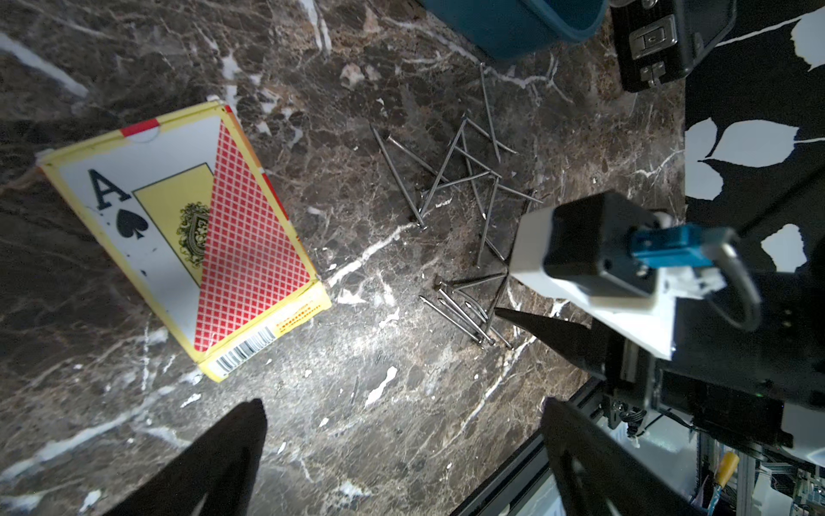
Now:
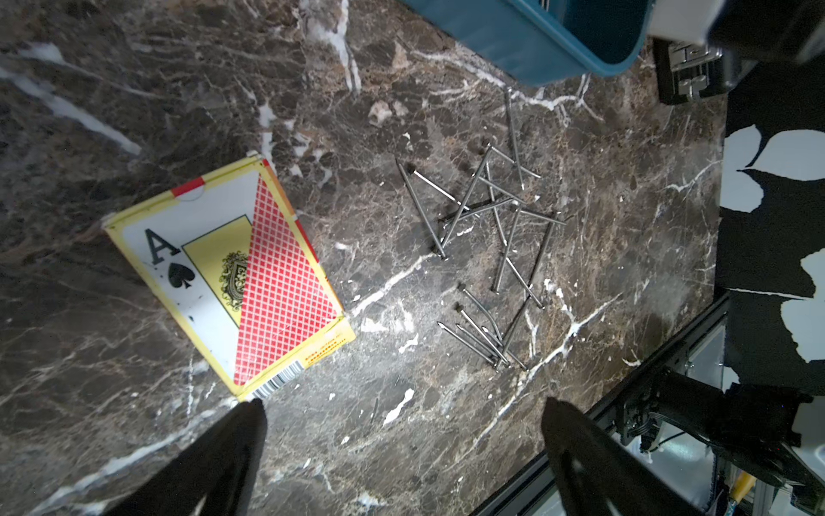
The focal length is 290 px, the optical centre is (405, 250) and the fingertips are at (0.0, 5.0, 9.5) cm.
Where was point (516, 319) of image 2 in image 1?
[498, 296]
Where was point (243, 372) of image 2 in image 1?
[205, 337]
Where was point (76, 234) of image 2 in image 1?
[8, 180]
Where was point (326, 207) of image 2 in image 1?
[297, 168]
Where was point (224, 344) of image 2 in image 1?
[182, 305]
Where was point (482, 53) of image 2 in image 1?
[453, 25]
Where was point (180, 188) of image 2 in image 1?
[130, 128]
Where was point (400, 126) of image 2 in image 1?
[373, 91]
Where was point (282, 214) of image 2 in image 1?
[248, 165]
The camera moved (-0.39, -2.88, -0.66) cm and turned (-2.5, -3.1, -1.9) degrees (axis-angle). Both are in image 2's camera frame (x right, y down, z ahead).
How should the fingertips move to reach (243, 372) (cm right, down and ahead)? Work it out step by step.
Same point in image 1: (205, 337)
Lens distortion: small
Corrected for the turn = (205, 337) rotated by (2.5, 3.1, 1.9) degrees = (227, 315)
Parallax in y = 315 − 372 = -57 px
Pixels from centre = 315 − 250 = 65 px
Depth = (focal length × move down − pixels from centre × move ahead) / parallax = (290 × (-2.88) − 65 × (-0.66)) / (-57) = (-835.2 − (-42.9)) / (-57) = -792.3 / (-57) = 13.9 cm
Right of the camera ≈ -7.7 cm
Down from the camera ≈ 5.5 cm
Offset = (right, down, depth) − fingertips = (-7.7, 5.5, 13.9) − (0.0, 5.0, 9.5) = (-7.7, 0.5, 4.4) cm
Would the fingertips close on that exact spot? no
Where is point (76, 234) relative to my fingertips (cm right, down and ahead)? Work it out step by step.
Same point in image 1: (8, 180)
Lens distortion: small
Corrected for the turn = (8, 180) rotated by (2.5, 3.1, 1.9) degrees = (48, 160)
Parallax in y = 160 − 234 = -74 px
Pixels from centre = 160 − 250 = -90 px
Depth = (focal length × move down − pixels from centre × move ahead) / parallax = (290 × (-2.88) − (-90) × (-0.66)) / (-74) = (-835.2 − 59.4) / (-74) = -894.6 / (-74) = 12.1 cm
Right of the camera = (x − centre x) × depth / focal length = (76 − 405) × 12.1 / 290 = -13.7 cm
Down from the camera = (y − centre y) × depth / focal length = (234 − 250) × 12.1 / 290 = -0.7 cm
Offset = (right, down, depth) − fingertips = (-13.7, -0.7, 12.1) − (0.0, 5.0, 9.5) = (-13.7, -5.7, 2.6) cm
Would the fingertips close on that exact spot? no
